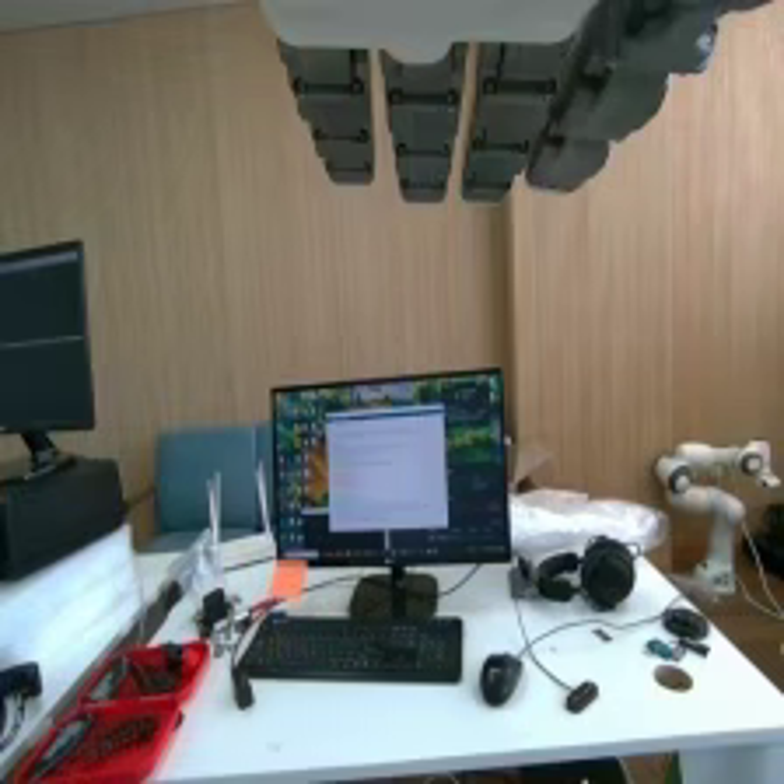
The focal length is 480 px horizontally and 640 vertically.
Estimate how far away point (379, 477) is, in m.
1.103
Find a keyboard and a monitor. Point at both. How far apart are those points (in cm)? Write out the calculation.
Keyboard: pixel (351, 649), depth ≈ 95.7 cm
Monitor: pixel (390, 470), depth ≈ 109.9 cm
Offset in the image plane ≈ 26.3 cm
Depth offset = 109.9 - 95.7 = 14.2 cm
Total distance = sqrt(offset in the image plane^2 + depth offset^2) = sqrt(26.3^2 + 14.2^2) = 29.9 cm
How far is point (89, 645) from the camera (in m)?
1.115
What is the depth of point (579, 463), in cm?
258.9
